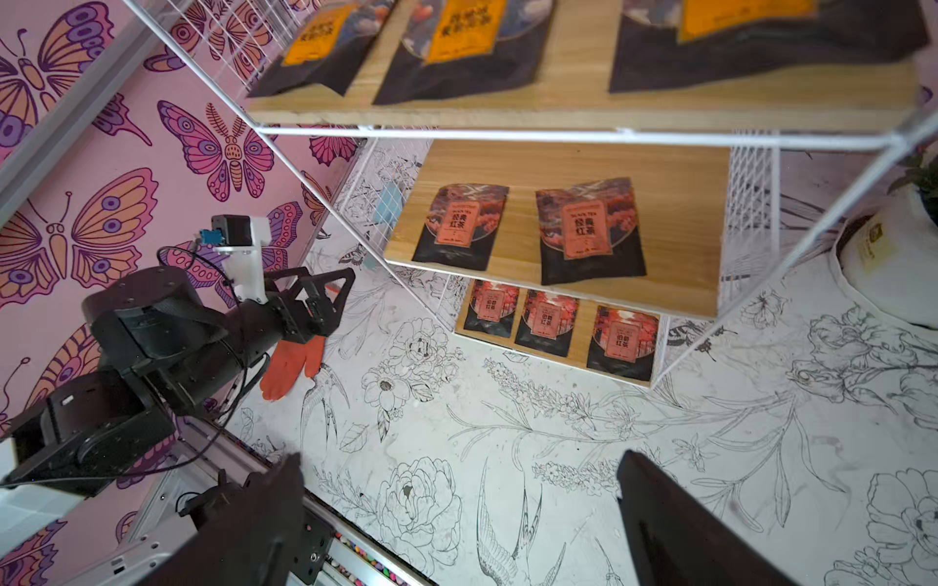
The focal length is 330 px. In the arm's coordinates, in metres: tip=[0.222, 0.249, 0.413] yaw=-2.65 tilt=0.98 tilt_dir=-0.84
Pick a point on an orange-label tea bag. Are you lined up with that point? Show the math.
Orange-label tea bag: pixel (584, 216)
Where the gripper would land, going straight down: (563, 470)
Offset right in the picture ≈ 0.058 m
Offset up in the picture ≈ 0.183 m
Picture right, in the arm's axes = (cos(yaw), sin(yaw)) = (cos(-2.65), sin(-2.65)) = (-0.882, -0.472)
Picture up, in the arm's axes = (-sin(yaw), cos(yaw)) = (0.472, -0.882)
Move = offset right × picture right + offset up × picture up = 0.058 × (-0.882, -0.472) + 0.183 × (0.472, -0.882) = (0.035, -0.189) m
New position = tip + move = (0.222, 0.249) + (0.035, -0.189) = (0.257, 0.060) m
Length of the move = √(0.035² + (-0.189)²) = 0.192 m
Lined up (within 0.02 m)? 0.192 ≥ 0.02, so no
